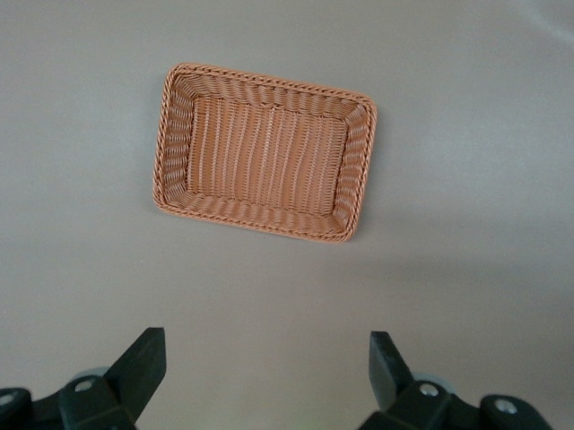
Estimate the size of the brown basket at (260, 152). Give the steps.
True span ~ 34.6 cm
Opposite edges: (159, 134), (367, 172)
Span in pixels = sqrt((367 - 159)**2 + (172 - 134)**2) = 211 px
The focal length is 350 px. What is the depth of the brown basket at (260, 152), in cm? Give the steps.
Distance from the camera = focal length * true span / span in pixels = 350 * 34.6 / 211 = 57.4 cm
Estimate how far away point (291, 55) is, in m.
0.603
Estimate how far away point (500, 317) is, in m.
0.654
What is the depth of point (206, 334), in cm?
67.2
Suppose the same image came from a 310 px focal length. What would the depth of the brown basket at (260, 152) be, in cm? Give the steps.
Distance from the camera = focal length * true span / span in pixels = 310 * 34.6 / 211 = 50.8 cm
